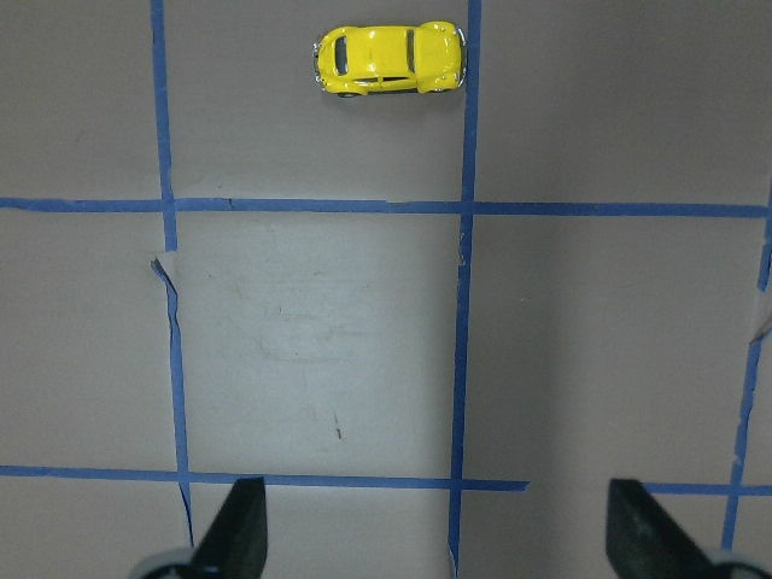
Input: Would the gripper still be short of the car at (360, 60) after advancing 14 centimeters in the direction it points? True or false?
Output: true
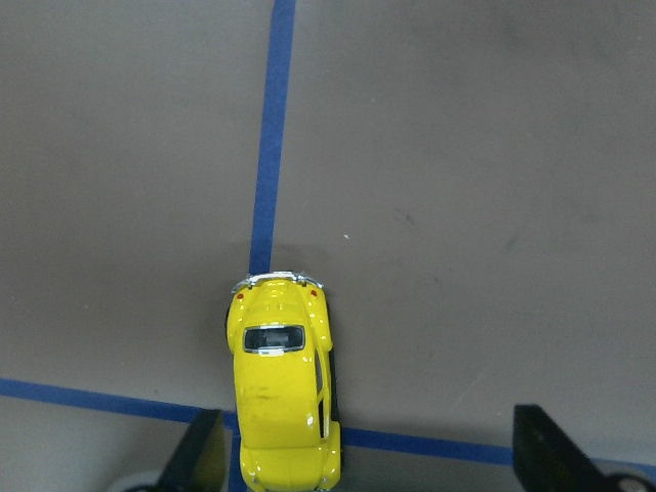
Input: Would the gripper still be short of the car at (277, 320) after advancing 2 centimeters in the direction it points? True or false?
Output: true
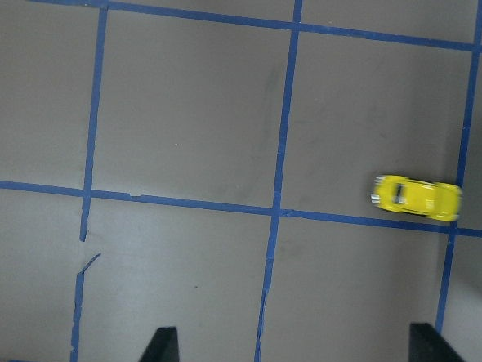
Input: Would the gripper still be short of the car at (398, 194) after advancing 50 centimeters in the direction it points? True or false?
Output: false
